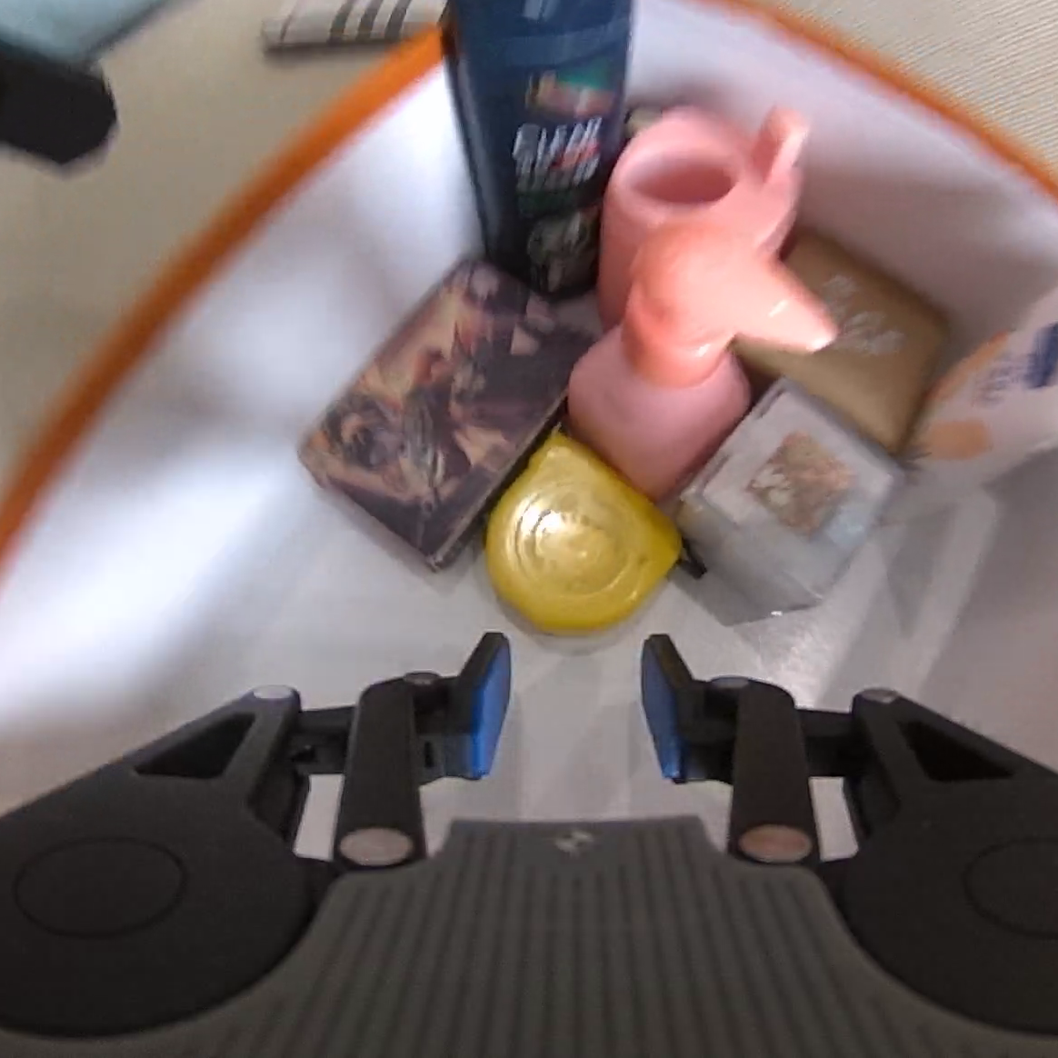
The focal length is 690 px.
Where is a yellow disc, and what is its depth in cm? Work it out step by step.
Location: (578, 549)
Edges: (506, 490), (641, 606)
Span in the image = √((641 - 506)² + (606 - 490)²) = 178 px
Physical span ≈ 5.6 cm
Depth = focal length × physical span / span in the image = 690 × 5.6 / 178 = 21.7 cm
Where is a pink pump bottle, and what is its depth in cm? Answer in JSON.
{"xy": [669, 377], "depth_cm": 18.4}
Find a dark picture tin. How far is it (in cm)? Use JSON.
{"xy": [453, 404], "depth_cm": 22.3}
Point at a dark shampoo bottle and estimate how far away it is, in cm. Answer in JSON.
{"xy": [543, 121], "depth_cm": 16.8}
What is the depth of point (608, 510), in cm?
21.6
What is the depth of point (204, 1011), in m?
0.035
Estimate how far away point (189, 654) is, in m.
0.215
